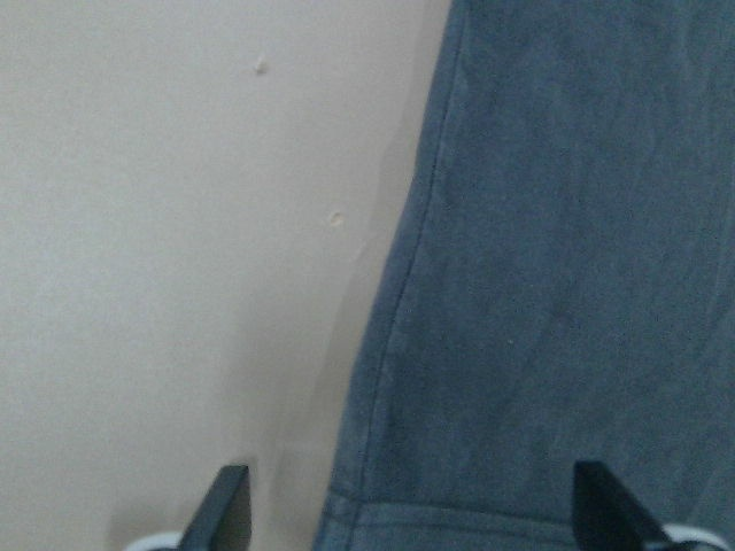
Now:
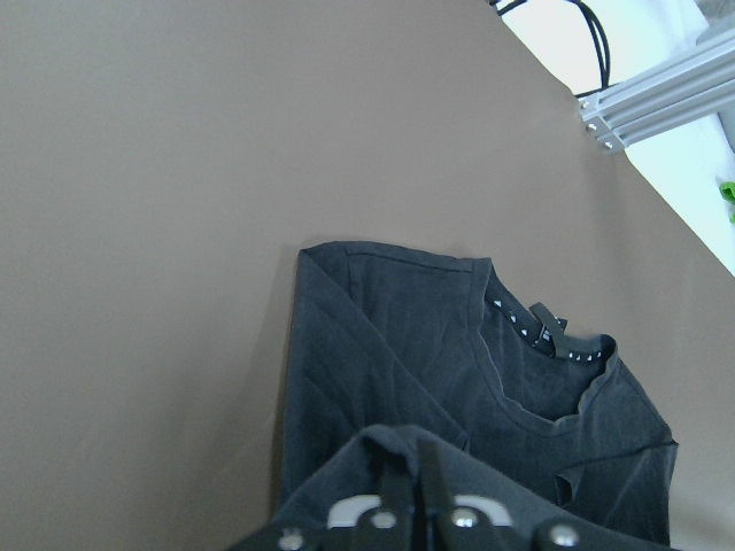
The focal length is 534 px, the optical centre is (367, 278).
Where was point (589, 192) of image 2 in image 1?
out of view
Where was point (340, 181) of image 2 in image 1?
out of view
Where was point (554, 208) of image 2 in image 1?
out of view
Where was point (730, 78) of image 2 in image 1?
out of view
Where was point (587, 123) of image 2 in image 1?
out of view
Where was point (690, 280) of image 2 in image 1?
out of view
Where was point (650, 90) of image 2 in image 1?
out of view
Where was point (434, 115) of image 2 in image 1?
out of view
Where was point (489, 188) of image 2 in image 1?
out of view
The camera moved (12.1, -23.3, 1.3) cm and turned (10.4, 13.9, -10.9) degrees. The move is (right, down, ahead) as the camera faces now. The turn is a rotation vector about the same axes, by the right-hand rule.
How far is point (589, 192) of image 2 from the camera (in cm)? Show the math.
Match in image 1: out of view, so can't triangulate
Depth ~ 59.3 cm
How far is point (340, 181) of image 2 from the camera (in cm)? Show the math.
Match in image 1: out of view, so can't triangulate
Depth ~ 37.8 cm
